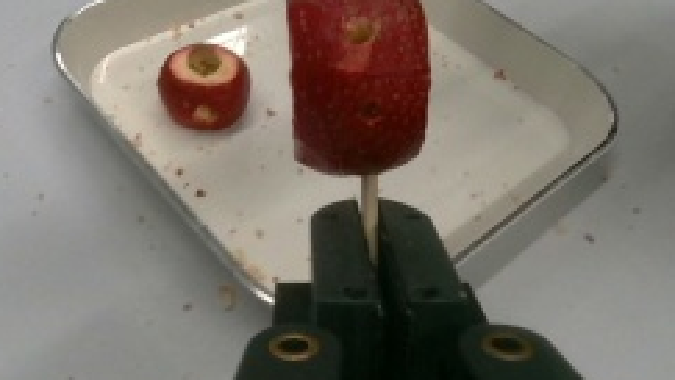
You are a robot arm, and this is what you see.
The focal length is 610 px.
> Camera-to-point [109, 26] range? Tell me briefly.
The distance between the lens and point [109, 26] is 212 millimeters.
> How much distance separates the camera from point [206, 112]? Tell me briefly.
Along the camera's viewing axis, point [206, 112] is 188 millimeters out.
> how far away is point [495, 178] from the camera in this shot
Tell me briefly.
Along the camera's viewing axis, point [495, 178] is 203 millimeters out.
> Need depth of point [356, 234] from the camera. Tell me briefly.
The camera depth at point [356, 234] is 84 millimeters.
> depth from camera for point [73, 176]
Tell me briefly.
From the lens, point [73, 176] is about 181 millimeters away.
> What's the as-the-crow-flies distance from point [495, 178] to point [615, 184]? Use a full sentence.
Taking depth into account, point [495, 178] and point [615, 184] are 45 millimeters apart.
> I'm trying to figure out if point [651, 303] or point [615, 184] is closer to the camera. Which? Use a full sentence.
Point [651, 303] and point [615, 184] differ in depth, and the closer of them is point [651, 303].
